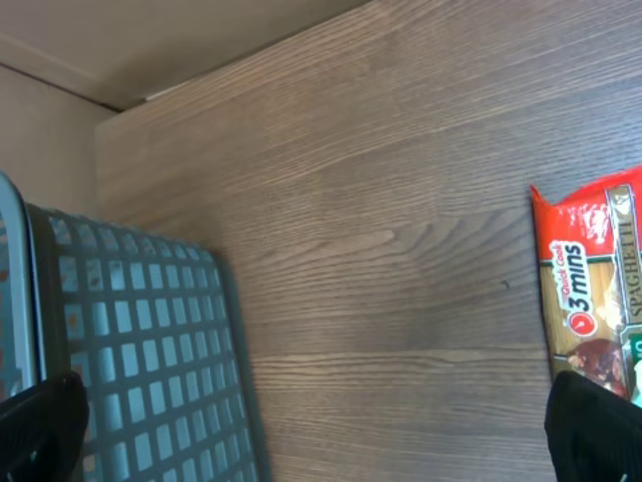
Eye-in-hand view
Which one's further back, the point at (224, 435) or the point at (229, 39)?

The point at (229, 39).

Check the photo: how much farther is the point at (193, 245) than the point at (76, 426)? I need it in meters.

0.409 m.

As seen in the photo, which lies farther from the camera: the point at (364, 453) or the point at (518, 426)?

The point at (364, 453).

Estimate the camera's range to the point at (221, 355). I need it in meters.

0.463 m.

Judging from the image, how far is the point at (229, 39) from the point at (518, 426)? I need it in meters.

0.548 m.

